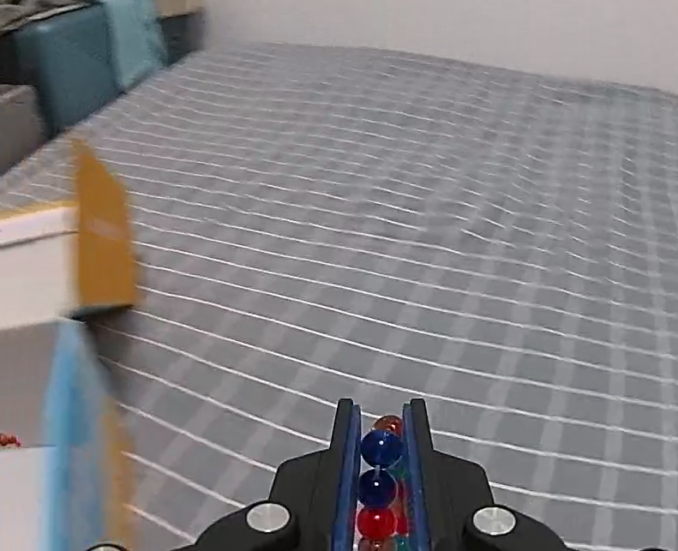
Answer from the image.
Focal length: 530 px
If you measured from the camera, would the point at (211, 260) or the point at (244, 416) be closer? Return JSON.
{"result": "point at (244, 416)"}
Tell me which of the point at (592, 385) and the point at (33, 24) is more distant from the lens. Return JSON.
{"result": "point at (33, 24)"}
distance camera the point at (168, 428)
In millimetres, please. Return JSON.
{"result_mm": 380}
How far is the point at (168, 428) away from the point at (0, 179) in millimetres? Return JSON.
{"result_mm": 709}
How far is the point at (25, 58) from where the picture was taken in millimetres? Return JSON.
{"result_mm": 916}
In this picture, how far from the camera is the point at (0, 179) in millimetres? Return JSON.
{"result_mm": 807}
What's the spatial distance between the point at (25, 58) and the point at (211, 260) in millimetres? Return JSON.
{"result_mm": 769}
